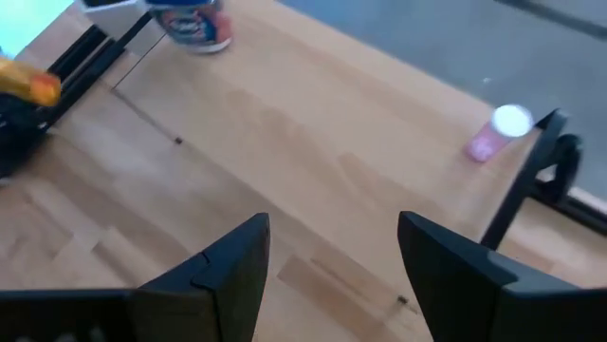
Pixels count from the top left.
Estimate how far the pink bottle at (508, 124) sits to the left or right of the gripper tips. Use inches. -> right 5.3
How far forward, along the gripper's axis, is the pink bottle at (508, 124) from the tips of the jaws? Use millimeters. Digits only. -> 125
